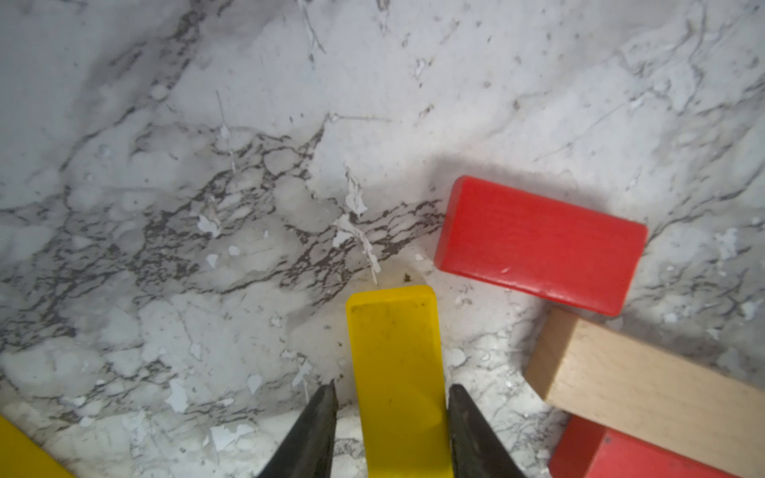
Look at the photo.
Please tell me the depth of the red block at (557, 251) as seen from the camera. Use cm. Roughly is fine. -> 9
